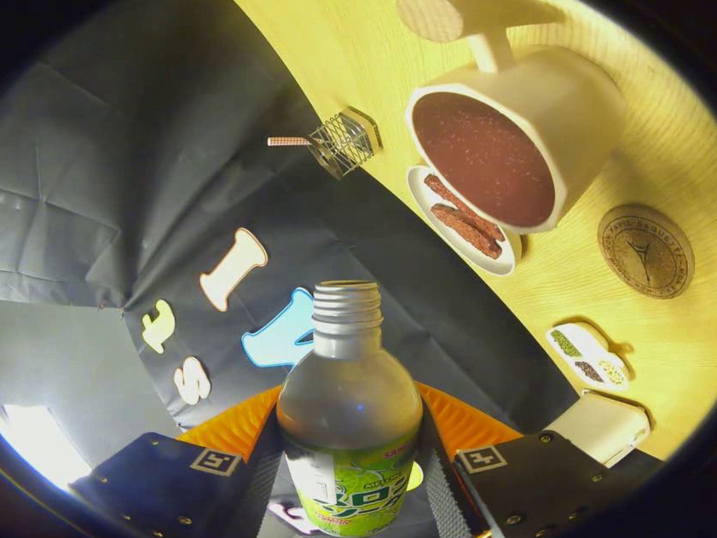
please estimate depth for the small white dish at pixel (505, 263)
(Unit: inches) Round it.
13 in.
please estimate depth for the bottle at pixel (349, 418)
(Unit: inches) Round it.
3 in.
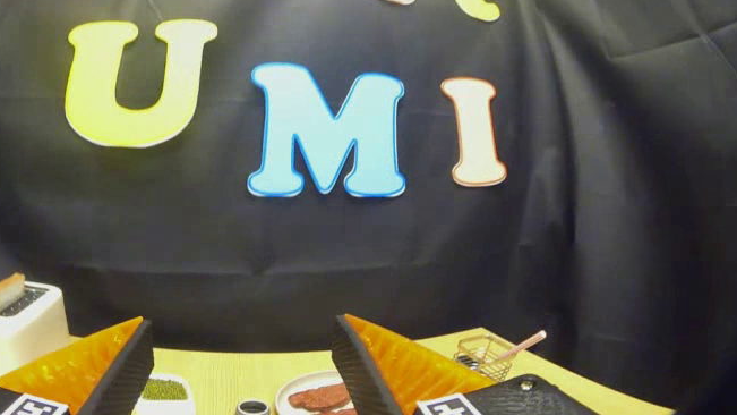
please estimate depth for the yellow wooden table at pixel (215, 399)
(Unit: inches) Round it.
16 in.
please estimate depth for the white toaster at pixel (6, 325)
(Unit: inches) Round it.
10 in.
